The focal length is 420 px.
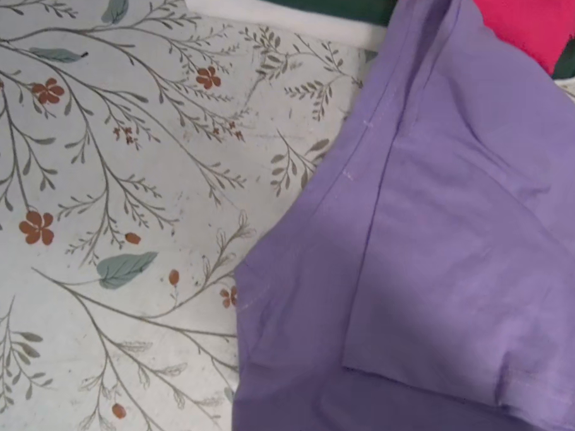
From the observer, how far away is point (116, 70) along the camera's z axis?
0.279 metres

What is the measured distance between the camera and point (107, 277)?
0.797 feet

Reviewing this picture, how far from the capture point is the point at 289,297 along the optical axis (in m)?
0.238

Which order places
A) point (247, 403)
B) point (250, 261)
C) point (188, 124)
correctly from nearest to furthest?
1. point (247, 403)
2. point (250, 261)
3. point (188, 124)

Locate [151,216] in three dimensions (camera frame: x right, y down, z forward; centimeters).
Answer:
(-7.6, 0.3, 25.4)

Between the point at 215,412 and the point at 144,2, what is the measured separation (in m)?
0.235

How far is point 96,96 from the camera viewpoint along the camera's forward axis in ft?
0.896

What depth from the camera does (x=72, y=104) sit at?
0.888 ft

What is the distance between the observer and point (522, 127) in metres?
0.259

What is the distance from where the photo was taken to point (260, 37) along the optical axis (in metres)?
0.291

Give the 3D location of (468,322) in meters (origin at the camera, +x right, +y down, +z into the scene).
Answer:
(0.107, 0.060, 0.237)

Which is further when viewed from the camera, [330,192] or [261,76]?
[261,76]

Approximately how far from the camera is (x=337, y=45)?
0.960ft

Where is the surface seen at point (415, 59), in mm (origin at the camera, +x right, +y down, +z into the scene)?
(74, -82, 250)

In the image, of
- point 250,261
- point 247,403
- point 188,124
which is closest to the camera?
point 247,403

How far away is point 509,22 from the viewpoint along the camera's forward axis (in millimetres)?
243

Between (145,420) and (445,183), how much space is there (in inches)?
8.42

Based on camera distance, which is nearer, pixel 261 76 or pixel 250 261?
pixel 250 261

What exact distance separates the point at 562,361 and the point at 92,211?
0.287 metres

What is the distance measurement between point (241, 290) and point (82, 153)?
117mm

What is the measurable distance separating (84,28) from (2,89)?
0.058 metres

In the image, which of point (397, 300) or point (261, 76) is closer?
point (397, 300)

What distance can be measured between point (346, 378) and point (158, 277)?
0.118 m
